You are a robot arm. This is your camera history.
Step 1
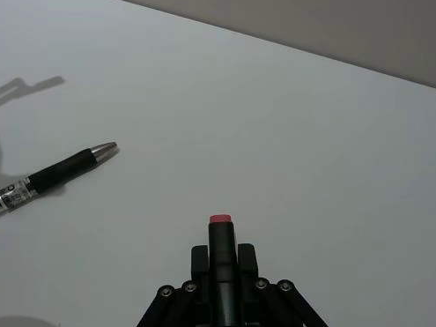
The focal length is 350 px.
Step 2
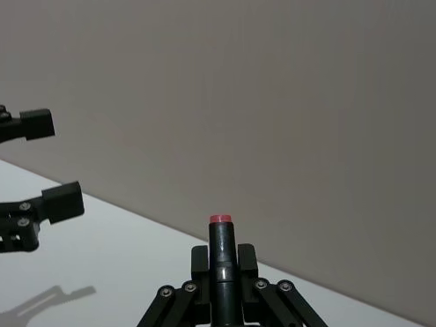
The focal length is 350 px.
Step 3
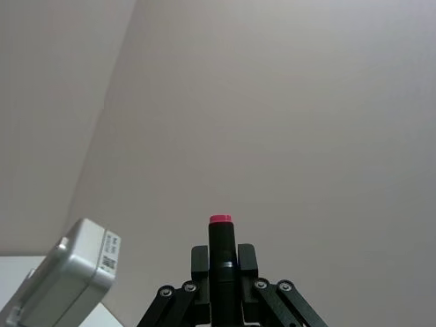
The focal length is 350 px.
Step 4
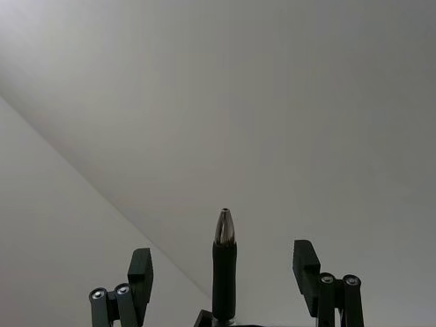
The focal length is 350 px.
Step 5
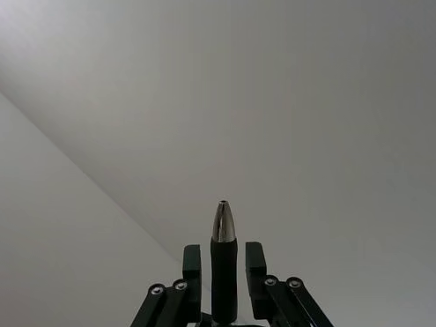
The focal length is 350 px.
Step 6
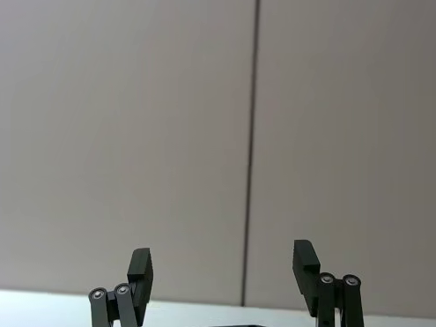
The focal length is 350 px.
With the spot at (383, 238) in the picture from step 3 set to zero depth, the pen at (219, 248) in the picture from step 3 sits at -9 in.
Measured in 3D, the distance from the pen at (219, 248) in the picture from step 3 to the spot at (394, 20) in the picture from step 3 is 16 in.
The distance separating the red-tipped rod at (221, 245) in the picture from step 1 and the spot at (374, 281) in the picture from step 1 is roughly 4 in.
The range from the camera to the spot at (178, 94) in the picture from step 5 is 17 in.
